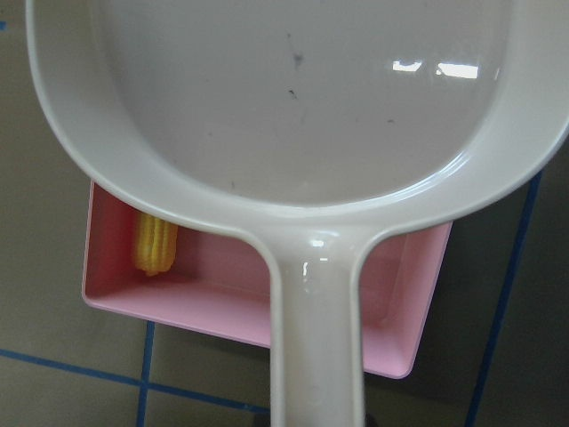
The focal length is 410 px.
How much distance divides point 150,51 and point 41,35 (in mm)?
45

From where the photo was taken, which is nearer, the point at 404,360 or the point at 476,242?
the point at 404,360

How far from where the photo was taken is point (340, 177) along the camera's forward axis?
179 millimetres

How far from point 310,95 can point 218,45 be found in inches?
1.88

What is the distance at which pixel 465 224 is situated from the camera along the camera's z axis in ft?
1.48

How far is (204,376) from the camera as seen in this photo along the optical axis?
51.7 centimetres

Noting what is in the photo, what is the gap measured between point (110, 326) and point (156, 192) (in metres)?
0.43

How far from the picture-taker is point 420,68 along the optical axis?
0.18 m

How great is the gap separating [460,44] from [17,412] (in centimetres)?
67.2

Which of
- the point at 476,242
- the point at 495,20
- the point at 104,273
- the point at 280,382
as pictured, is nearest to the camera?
the point at 280,382

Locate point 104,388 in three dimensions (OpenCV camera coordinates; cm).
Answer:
(-23.4, 22.4, 53.5)

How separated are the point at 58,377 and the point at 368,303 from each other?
414 millimetres

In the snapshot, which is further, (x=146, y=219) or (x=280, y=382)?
(x=146, y=219)

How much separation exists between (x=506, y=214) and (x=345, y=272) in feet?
1.27

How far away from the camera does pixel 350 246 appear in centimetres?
13.0

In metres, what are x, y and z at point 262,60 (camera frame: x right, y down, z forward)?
(-0.010, -0.069, 0.184)

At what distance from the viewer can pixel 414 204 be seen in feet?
0.50

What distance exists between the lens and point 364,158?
7.05 inches

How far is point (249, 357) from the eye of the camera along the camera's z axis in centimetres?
50.6

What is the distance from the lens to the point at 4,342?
0.54 metres

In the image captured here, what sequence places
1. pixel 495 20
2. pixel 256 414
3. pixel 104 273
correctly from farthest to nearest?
pixel 256 414, pixel 104 273, pixel 495 20

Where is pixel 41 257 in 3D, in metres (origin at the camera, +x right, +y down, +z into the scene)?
(-0.303, 0.052, 0.514)

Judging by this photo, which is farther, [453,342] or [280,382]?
[453,342]
